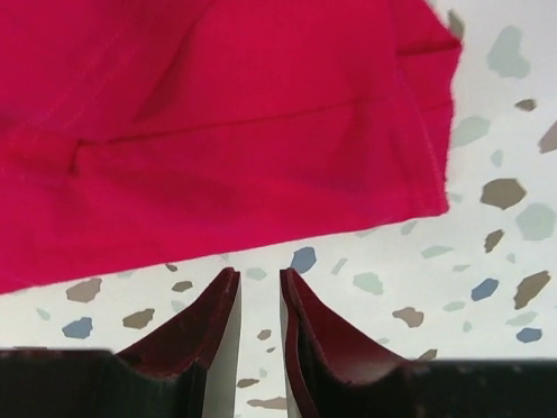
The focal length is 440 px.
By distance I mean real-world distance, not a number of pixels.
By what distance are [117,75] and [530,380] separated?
0.516 ft

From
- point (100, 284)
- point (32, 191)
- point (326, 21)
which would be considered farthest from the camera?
point (100, 284)

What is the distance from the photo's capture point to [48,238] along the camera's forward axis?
191mm

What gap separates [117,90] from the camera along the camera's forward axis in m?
0.159

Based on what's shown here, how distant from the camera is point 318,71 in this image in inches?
6.47

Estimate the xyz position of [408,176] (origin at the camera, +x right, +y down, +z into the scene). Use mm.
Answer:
(53, -13, 185)

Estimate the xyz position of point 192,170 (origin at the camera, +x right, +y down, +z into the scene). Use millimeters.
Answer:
(-35, -16, 178)

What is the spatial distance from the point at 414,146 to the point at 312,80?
0.049 meters

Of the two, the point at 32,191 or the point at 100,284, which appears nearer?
the point at 32,191

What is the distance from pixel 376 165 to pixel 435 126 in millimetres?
28

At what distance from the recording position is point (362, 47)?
161 mm

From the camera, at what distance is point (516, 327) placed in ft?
0.824

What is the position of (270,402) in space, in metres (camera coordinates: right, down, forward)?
(-0.005, 0.118, 0.265)

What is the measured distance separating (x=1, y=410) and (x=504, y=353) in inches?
11.30

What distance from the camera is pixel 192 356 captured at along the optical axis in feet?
0.242

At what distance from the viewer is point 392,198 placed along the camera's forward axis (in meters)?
0.190

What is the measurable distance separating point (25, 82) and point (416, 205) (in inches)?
6.27

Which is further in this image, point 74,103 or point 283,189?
point 283,189

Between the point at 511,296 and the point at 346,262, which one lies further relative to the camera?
the point at 511,296

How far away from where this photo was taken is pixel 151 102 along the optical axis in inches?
6.43

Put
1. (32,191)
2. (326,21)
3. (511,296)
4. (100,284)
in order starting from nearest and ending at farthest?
1. (326,21)
2. (32,191)
3. (100,284)
4. (511,296)

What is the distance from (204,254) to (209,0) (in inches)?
4.17

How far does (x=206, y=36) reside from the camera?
0.155 metres
